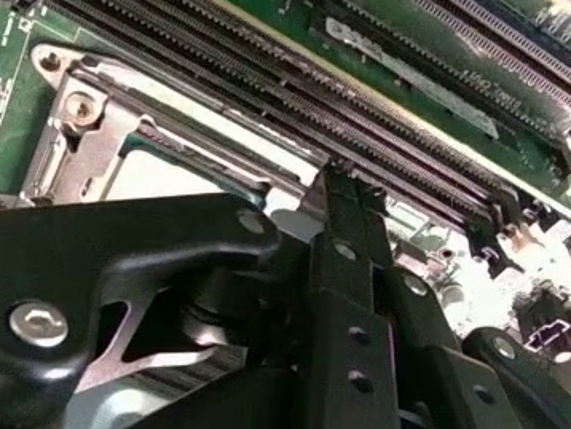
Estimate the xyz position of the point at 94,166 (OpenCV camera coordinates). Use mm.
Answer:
(-53, -13, 176)

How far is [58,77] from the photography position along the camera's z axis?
167 millimetres

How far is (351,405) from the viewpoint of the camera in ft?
0.247

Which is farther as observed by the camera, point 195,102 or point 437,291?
point 437,291

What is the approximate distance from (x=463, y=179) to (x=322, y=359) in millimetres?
104

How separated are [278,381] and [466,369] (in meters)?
0.030

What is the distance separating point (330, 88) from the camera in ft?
0.537

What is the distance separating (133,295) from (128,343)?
0.42 inches

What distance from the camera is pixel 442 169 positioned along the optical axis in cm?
17.0

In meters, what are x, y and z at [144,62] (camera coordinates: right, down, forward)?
(-0.036, -0.039, 0.164)

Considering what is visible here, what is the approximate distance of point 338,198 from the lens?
142mm

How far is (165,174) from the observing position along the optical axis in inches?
6.90

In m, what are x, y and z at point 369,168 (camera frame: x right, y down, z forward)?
(0.023, -0.012, 0.173)

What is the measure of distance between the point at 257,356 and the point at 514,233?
93 millimetres

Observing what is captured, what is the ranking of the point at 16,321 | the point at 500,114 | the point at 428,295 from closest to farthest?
the point at 16,321 < the point at 428,295 < the point at 500,114

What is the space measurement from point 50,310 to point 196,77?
99mm

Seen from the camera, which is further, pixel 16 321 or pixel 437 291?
pixel 437 291

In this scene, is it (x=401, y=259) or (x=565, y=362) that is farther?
(x=565, y=362)

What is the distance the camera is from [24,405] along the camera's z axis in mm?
68

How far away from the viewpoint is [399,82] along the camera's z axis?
13.8 cm

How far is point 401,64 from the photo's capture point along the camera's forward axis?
14.5 cm

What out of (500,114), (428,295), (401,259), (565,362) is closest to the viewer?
(428,295)
